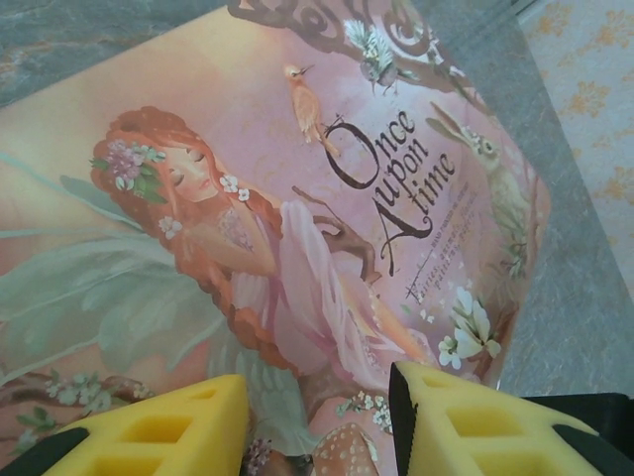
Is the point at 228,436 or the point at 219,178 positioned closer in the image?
the point at 228,436

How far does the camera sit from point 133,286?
0.098m

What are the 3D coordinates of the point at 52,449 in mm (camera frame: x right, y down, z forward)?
(-40, 33, 60)

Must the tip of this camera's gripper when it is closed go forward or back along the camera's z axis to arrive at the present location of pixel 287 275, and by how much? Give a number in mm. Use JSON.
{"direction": "forward", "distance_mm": 28}

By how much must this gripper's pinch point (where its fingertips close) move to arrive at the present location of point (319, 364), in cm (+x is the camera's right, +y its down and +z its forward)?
(0.1, 0.4, 2.6)

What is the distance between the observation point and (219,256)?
11.2 cm

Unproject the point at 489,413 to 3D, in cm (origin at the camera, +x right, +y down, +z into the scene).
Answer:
(3.2, 3.2, 7.0)

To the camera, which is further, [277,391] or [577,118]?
[577,118]

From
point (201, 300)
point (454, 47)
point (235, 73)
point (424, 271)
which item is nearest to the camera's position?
point (201, 300)

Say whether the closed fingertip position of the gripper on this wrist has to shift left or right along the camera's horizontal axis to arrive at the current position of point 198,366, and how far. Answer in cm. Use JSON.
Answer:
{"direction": "left", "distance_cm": 3.1}

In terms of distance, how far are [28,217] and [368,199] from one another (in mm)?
109

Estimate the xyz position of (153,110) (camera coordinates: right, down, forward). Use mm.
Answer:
(-46, -37, 113)

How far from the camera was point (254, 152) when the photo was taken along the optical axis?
0.422ft

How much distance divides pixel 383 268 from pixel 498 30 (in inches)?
21.76

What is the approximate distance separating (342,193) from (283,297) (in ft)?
0.158

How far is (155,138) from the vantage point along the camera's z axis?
0.110m

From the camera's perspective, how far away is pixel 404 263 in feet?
0.509

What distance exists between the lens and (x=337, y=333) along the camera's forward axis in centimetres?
12.6

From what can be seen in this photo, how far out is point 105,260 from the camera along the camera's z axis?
96 millimetres

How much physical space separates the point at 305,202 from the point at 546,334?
34.1 cm

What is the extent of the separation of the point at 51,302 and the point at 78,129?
0.147 feet

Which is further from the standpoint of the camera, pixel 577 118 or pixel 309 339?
pixel 577 118

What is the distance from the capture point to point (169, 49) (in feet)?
0.401

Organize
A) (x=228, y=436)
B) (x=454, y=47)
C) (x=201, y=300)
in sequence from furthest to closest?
(x=454, y=47) > (x=201, y=300) > (x=228, y=436)

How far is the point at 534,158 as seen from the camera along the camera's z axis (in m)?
0.480

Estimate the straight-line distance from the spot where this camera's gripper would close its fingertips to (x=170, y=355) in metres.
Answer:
0.038

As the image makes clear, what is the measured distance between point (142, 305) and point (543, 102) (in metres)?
0.634
